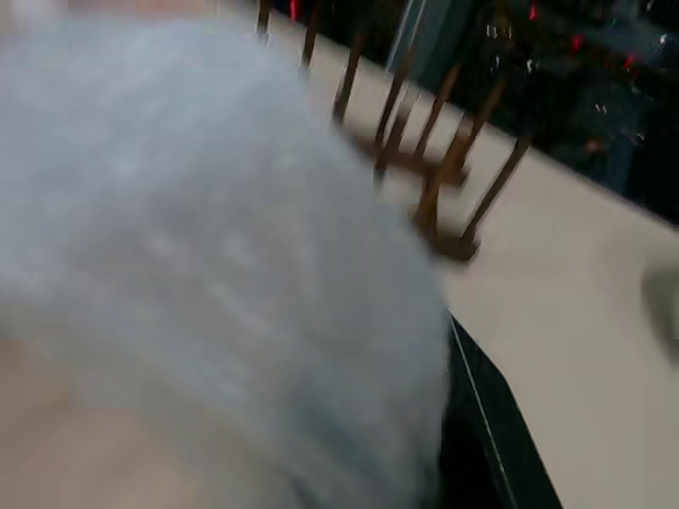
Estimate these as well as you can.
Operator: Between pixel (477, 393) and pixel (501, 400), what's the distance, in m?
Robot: 0.004 m.
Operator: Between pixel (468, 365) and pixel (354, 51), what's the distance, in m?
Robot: 0.304 m.
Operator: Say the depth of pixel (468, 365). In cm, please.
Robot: 7.0 cm.
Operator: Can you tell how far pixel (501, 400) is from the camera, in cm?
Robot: 6.6 cm.
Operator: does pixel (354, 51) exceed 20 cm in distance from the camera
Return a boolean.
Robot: True
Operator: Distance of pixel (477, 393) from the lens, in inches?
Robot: 2.6 in.
